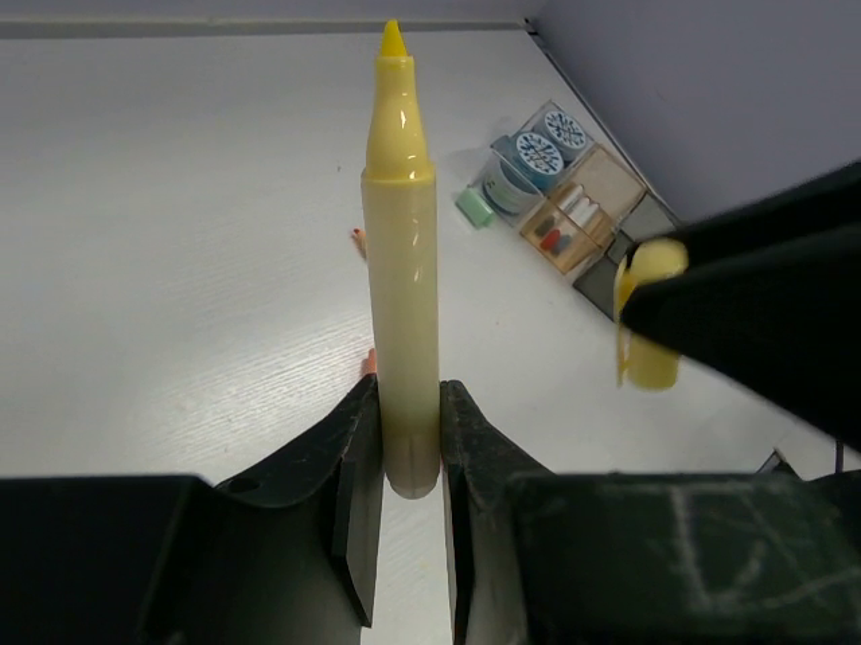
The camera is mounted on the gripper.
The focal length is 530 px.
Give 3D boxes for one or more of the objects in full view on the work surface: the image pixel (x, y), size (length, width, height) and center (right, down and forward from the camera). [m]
green eraser: [471, 203], [0.044, 0.017, 0.021], [0.048, -0.124, 0.579] m

